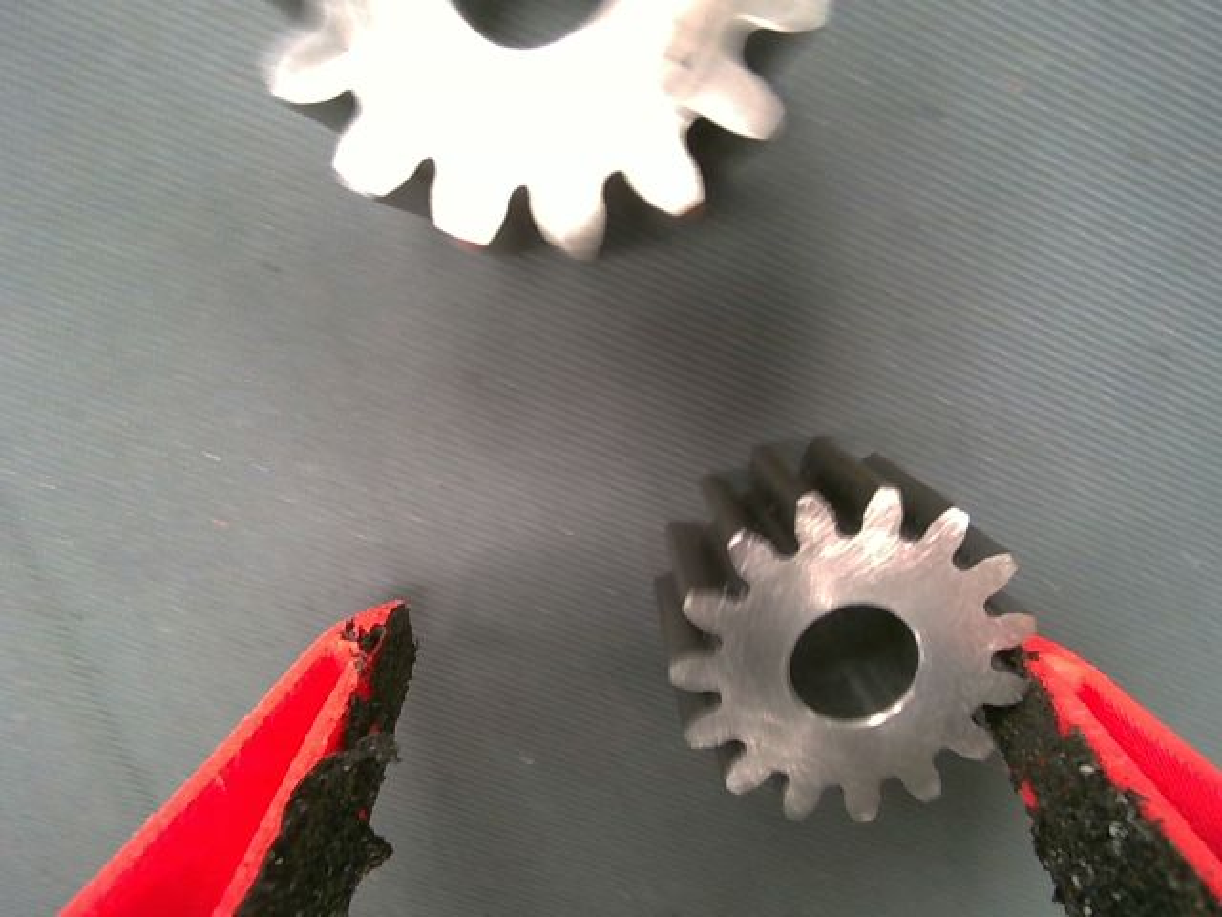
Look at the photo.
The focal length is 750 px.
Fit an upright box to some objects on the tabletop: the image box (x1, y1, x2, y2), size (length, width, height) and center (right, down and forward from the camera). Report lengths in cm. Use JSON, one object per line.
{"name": "metal gear", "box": [659, 439, 1035, 821], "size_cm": [3.9, 3.8, 2.9], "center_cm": [2.7, 1.9, 9.5]}

